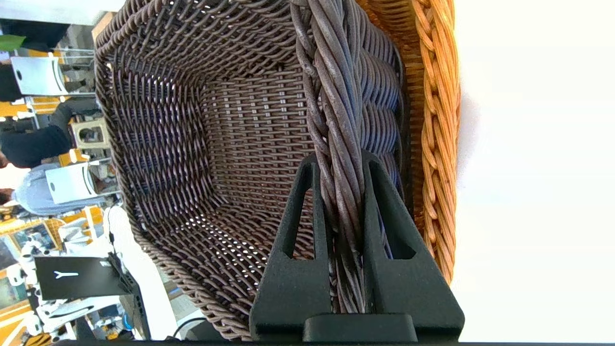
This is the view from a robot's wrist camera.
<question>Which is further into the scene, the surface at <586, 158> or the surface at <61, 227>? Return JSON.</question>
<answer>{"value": "surface at <61, 227>"}</answer>
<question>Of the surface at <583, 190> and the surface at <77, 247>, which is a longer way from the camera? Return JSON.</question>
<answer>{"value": "surface at <77, 247>"}</answer>
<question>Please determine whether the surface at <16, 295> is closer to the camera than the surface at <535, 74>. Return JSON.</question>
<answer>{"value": false}</answer>
